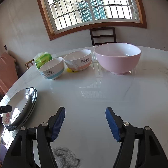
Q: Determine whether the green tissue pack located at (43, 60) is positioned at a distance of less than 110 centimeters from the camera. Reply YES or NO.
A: YES
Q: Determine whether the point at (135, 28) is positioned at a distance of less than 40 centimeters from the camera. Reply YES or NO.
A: NO
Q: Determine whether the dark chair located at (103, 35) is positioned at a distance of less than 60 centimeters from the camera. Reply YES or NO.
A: NO
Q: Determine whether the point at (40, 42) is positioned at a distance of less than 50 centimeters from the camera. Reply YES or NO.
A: NO
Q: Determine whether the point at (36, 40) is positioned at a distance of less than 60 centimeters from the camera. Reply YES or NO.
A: NO
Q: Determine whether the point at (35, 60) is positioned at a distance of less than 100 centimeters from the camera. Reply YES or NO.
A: YES
